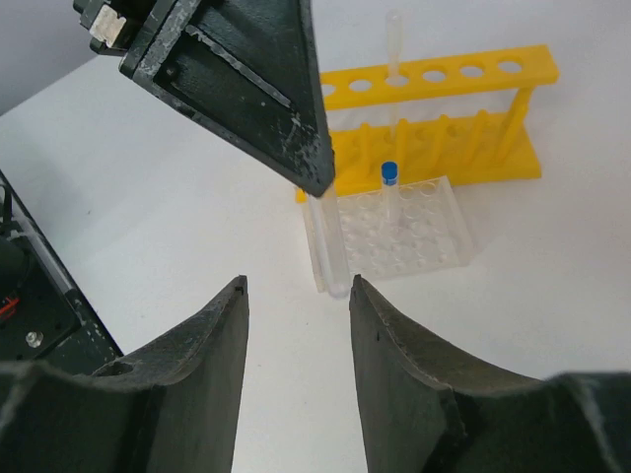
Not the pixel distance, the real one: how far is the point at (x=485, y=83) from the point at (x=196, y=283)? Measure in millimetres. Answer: 308 millimetres
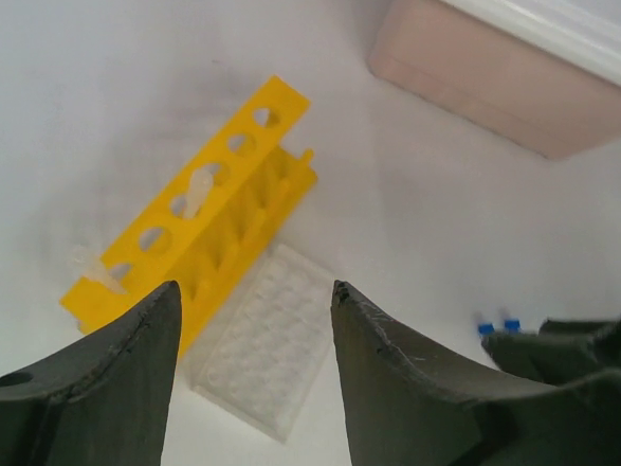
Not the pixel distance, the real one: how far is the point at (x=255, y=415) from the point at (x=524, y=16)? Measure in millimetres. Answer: 374 millimetres
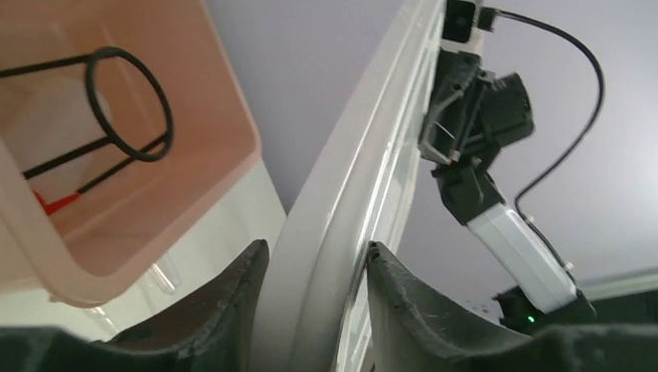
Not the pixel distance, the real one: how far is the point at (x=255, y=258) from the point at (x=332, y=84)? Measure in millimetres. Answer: 739 millimetres
